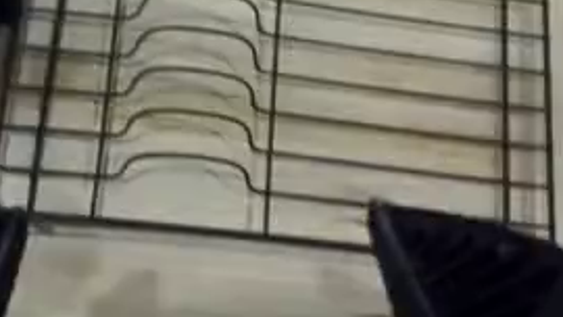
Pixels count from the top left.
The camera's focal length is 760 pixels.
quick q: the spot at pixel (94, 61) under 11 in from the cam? nope
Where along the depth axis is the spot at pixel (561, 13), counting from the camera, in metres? Somewhere near 0.592 m.
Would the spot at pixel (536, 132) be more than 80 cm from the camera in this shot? nope
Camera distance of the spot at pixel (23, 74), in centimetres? 48.9 cm, roughly.
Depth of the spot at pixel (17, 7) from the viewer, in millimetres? 481 mm.
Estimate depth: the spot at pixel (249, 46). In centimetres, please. It's about 52.9 cm away.
